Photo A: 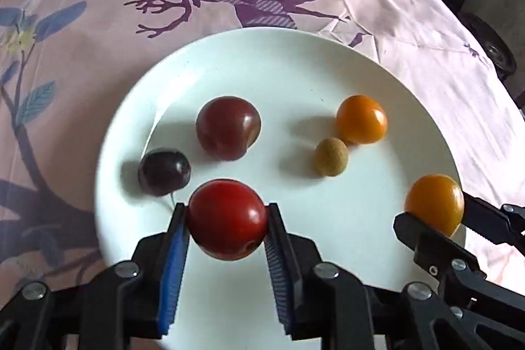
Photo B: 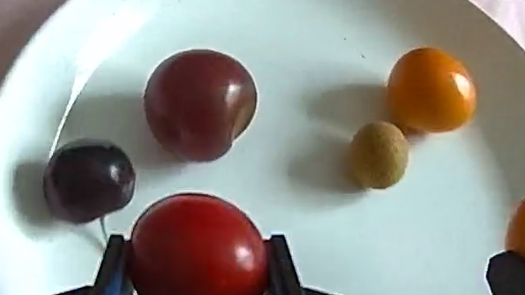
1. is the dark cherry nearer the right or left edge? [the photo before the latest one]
left
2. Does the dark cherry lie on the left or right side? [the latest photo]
left
